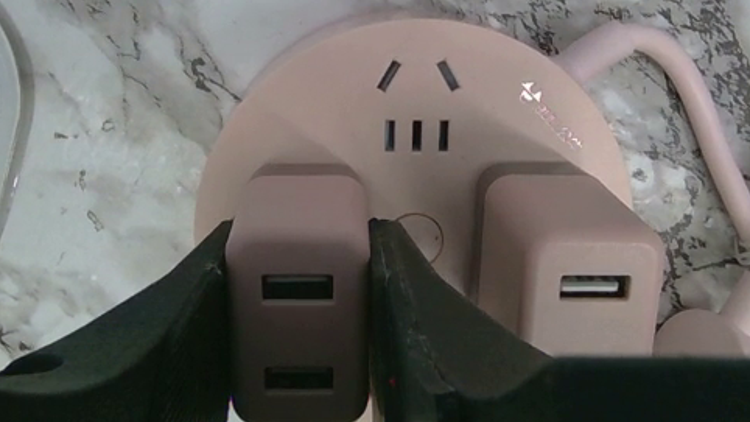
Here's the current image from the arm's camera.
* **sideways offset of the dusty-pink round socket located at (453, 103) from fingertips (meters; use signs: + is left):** -0.034
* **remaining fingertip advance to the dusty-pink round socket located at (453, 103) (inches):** 1.0
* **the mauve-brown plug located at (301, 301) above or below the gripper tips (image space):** below
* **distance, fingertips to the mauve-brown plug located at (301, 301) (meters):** 0.029
